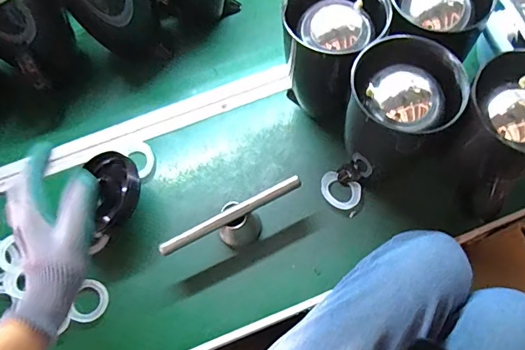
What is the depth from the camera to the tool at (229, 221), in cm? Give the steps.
Edges: (159, 252), (300, 186)
Real size across the view ≈ 21.2 cm
Size in the image = sqrt((300 - 159)^2 + (252 - 186)^2) = 156 px
Focal length ≈ 430 px
Distance from the camera = focal length * real size / size in the image = 430 * 21.2 / 156 = 58.4 cm
